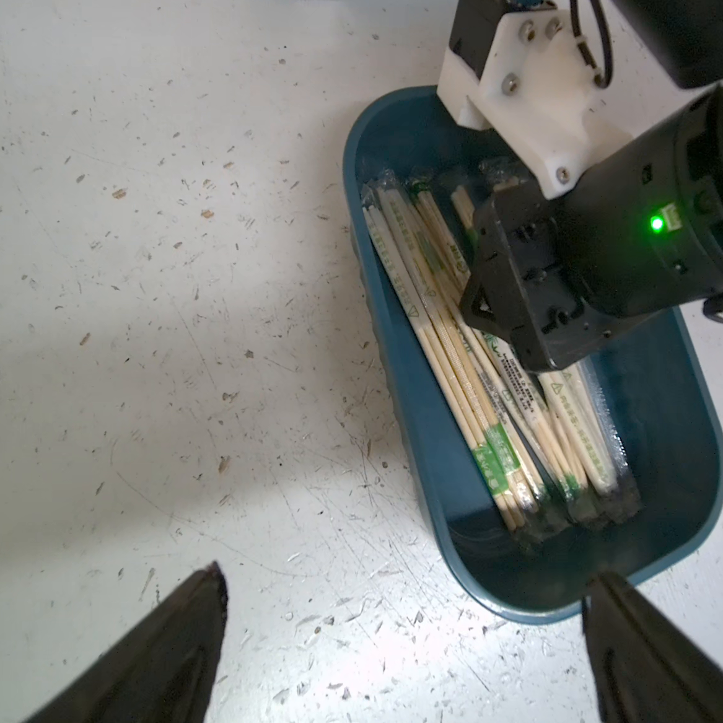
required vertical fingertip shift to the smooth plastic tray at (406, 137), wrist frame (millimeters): up 85
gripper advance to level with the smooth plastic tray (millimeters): 199
